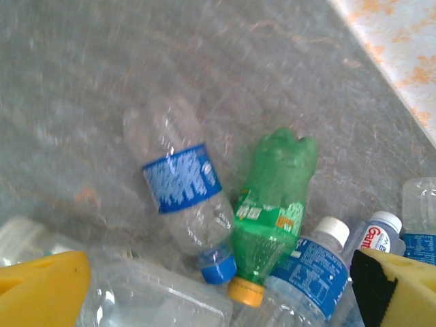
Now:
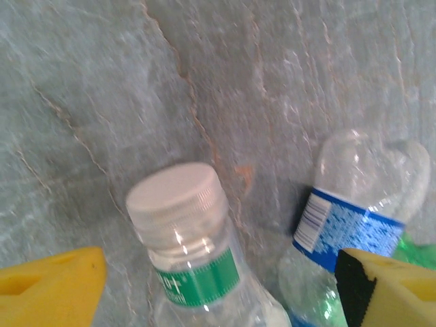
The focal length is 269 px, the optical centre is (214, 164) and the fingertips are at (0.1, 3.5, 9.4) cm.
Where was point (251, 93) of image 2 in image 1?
[47, 149]
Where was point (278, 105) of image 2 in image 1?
[75, 138]
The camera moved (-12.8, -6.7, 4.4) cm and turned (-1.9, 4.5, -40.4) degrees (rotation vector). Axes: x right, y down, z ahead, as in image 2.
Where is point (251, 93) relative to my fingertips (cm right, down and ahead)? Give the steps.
Match in image 1: (47, 149)
Lens distortion: small
Without the rotation = (47, 149) rotated by (1.9, -4.5, 40.4) degrees = (73, 21)
Shift in x = 73 - 251 = -178 px
Pixels from centre = 73 - 214 = -141 px
Depth = (focal length * move right - pixels from centre * move ahead) / shift = (269 * (-12.8) - (-141) * 4.4) / (-178) = (-3443.2 - (-620.4)) / (-178) = -2822.8 / (-178) = 15.9 cm
Right of the camera = (x - centre x) * depth / focal length = (251 - 214) * 15.9 / 269 = 2.2 cm
Down from the camera = (y - centre y) * depth / focal length = (93 - 164) * 15.9 / 269 = -4.2 cm
From the fingertips = (right, down, depth) - fingertips = (2.2, -4.2, 15.9) - (0.1, 3.5, 9.4) = (2.1, -7.7, 6.5) cm
Would closing now pinch that exact spot? no
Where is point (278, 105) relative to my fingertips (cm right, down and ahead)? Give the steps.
Match in image 1: (75, 138)
Lens distortion: small
Without the rotation = (75, 138) rotated by (1.9, -4.5, 40.4) degrees = (104, 33)
Shift in x = 104 - 278 = -174 px
Pixels from centre = 104 - 214 = -110 px
Depth = (focal length * move right - pixels from centre * move ahead) / shift = (269 * (-12.8) - (-110) * 4.4) / (-174) = (-3443.2 - (-484)) / (-174) = -2959.2 / (-174) = 17.0 cm
Right of the camera = (x - centre x) * depth / focal length = (278 - 214) * 17.0 / 269 = 4.0 cm
Down from the camera = (y - centre y) * depth / focal length = (105 - 164) * 17.0 / 269 = -3.7 cm
From the fingertips = (right, down, depth) - fingertips = (4.0, -3.7, 17.0) - (0.1, 3.5, 9.4) = (3.9, -7.2, 7.6) cm
Would closing now pinch that exact spot? no
